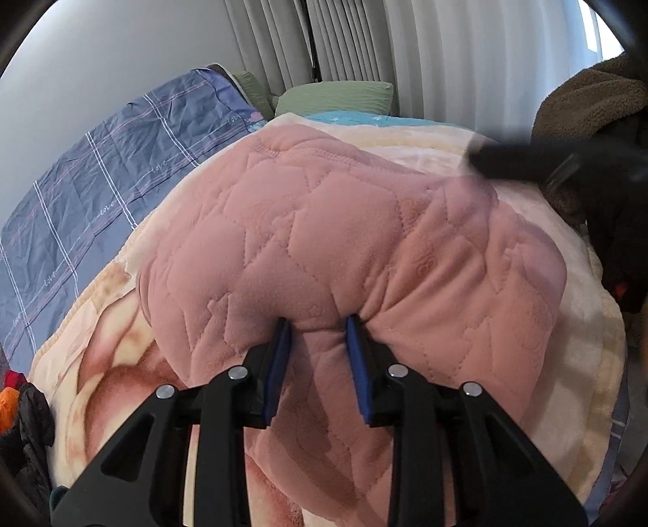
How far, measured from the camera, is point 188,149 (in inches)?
30.07

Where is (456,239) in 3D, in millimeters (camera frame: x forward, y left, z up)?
(117, -72, 13)

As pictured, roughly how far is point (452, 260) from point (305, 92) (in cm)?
99.4

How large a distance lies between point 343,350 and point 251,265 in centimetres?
6.5

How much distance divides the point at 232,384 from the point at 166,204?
1.761ft

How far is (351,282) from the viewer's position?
0.405ft

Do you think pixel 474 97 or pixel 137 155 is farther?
pixel 137 155

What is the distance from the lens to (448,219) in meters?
0.121

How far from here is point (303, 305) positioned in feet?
0.408

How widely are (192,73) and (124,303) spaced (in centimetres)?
106.0

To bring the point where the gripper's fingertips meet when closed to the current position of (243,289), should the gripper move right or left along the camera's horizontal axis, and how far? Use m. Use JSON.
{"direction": "left", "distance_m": 0.040}

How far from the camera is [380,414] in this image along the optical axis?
0.066 meters

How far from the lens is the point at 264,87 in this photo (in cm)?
105.9

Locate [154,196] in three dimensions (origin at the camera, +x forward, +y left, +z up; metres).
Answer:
(0.672, 0.544, 0.224)

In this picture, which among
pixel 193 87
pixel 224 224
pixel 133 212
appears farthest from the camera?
pixel 193 87

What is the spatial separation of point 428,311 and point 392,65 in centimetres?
95.9

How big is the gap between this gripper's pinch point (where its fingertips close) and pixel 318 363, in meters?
0.023

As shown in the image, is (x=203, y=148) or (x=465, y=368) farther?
(x=203, y=148)

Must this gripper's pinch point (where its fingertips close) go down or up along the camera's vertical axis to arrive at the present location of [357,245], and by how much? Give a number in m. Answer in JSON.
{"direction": "up", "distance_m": 0.045}

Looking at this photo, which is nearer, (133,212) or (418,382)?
(418,382)

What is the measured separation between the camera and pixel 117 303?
0.281 metres

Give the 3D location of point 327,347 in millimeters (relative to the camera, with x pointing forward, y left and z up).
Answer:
(115, -4, -39)

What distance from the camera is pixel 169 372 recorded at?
18.4 centimetres

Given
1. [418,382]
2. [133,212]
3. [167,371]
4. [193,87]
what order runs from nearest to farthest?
[418,382], [167,371], [133,212], [193,87]

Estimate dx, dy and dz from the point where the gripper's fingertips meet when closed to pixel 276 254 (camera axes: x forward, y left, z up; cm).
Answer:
(0.1, 2.2, 4.0)

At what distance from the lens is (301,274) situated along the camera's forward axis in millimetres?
128

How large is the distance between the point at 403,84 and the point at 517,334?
94.8 cm
